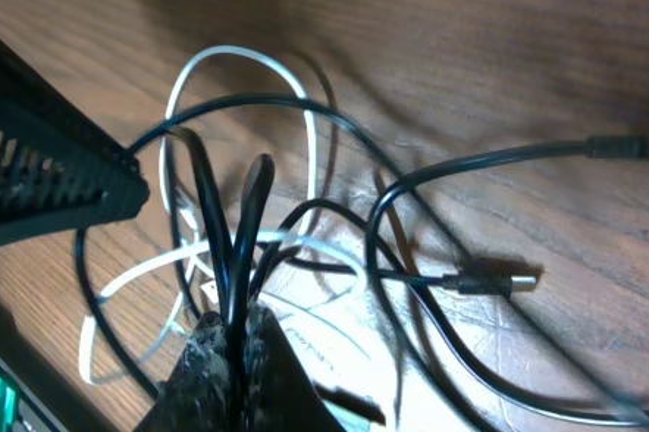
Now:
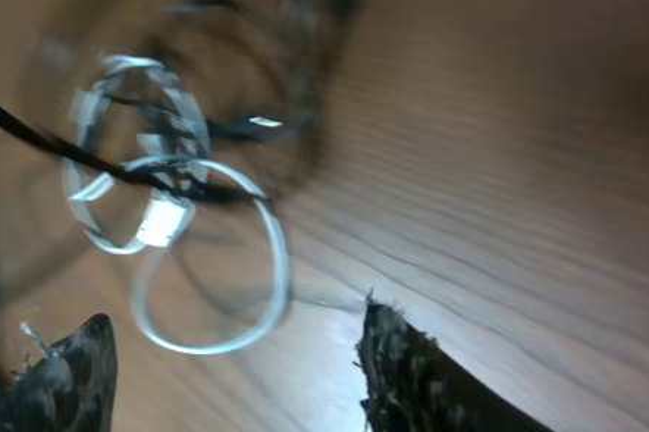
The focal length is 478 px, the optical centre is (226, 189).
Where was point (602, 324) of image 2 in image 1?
[620, 200]
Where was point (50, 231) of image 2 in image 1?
hidden
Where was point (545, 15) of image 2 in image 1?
out of view
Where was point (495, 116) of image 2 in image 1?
out of view
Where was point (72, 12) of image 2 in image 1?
out of view
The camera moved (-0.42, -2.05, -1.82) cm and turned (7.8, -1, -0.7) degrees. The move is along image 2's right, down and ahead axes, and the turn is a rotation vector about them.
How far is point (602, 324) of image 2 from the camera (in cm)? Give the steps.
Same point in image 1: (620, 200)
Lens distortion: small
Corrected for the turn = (620, 200) rotated by (-7.8, 1, 0.7) degrees = (639, 271)
Parallax in y = 271 - 324 = -53 px
Pixels from centre = 271 - 189 = 82 px
Depth = (focal length * move down - pixels from centre * move ahead) / parallax = (478 * (-2.05) - 82 * (-1.82)) / (-53) = (-979.9 - (-149.24)) / (-53) = -830.66 / (-53) = 15.7 cm
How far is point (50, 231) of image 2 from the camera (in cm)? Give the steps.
Same point in image 1: hidden, so can't triangulate
Depth: about 34.1 cm
